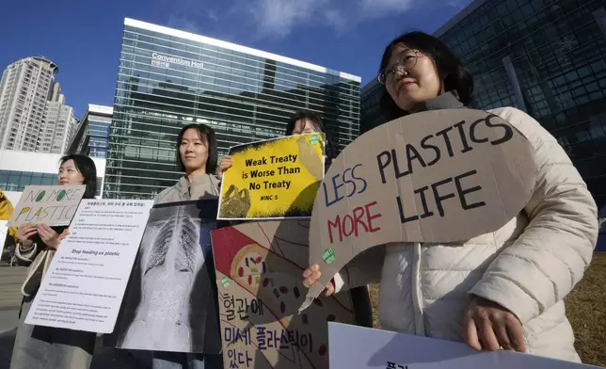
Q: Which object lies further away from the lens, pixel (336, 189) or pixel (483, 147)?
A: pixel (336, 189)
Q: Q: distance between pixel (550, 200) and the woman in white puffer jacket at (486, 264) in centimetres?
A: ~21.6 centimetres
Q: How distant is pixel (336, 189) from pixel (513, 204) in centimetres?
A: ~54.4 centimetres
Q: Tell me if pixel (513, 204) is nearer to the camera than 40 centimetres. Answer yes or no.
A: no
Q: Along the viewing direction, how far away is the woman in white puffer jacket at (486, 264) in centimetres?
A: ~98.9 centimetres
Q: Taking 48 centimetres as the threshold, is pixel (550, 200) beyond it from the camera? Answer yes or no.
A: yes
